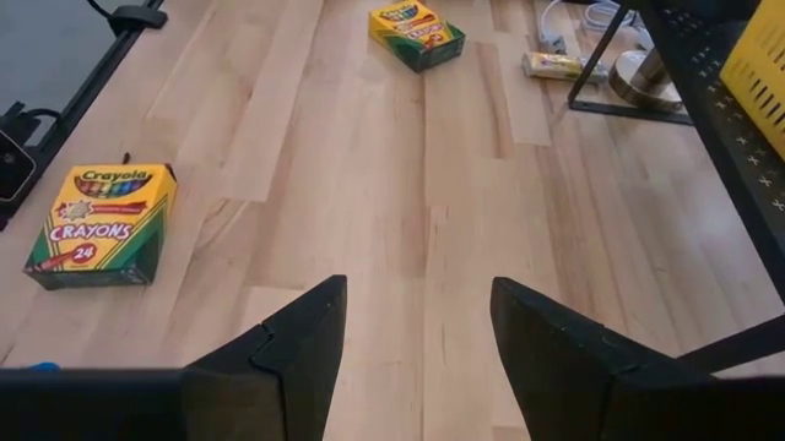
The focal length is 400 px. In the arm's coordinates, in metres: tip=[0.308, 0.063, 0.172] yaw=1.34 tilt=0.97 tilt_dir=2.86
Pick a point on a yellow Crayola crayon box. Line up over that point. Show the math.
Yellow Crayola crayon box: pixel (96, 250)
Where the gripper would land: (385, 411)
Offset right in the image ≈ -0.207 m
Offset up in the image ≈ 0.094 m
Image right, in the arm's axes = (cos(yaw), sin(yaw)) = (cos(1.34), sin(1.34)) = (0.229, 0.973)
Image up, in the arm's axes = (-sin(yaw), cos(yaw)) = (-0.973, 0.229)
Move = offset right × image right + offset up × image up = -0.207 × (0.229, 0.973) + 0.094 × (-0.973, 0.229) = (-0.139, -0.180) m
Target = tip + move = (0.308, 0.063) + (-0.139, -0.180) = (0.169, -0.117) m
Distance to move = √((-0.139)² + (-0.180)²) = 0.227 m
Lined up already (within 0.02 m)? 0.227 ≥ 0.02, so no
